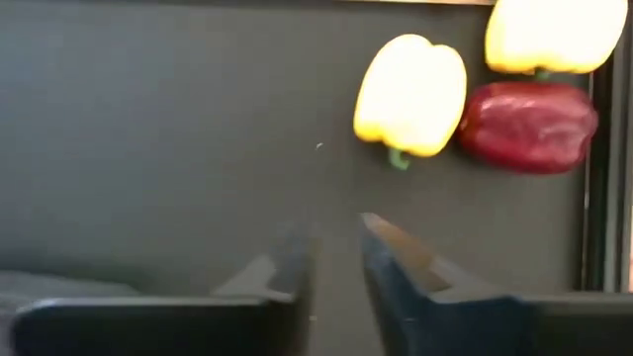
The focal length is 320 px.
**Report the point-to-point distance between the yellow pepper at (410, 94) and the spot at (406, 109). [centimetres] Roughly is fine.**
1

**Report the point-to-point distance between the spot at (500, 132) and the spot at (255, 175). [centimetres] Roughly is fine.**
20

**Report the point-to-point distance between the spot at (403, 260) and the spot at (261, 67). [centimetres] Roughly is fine.**
25

**Report the point-to-point distance between the spot at (297, 28) and the spot at (163, 257). [centimetres] Roughly is fine.**
24

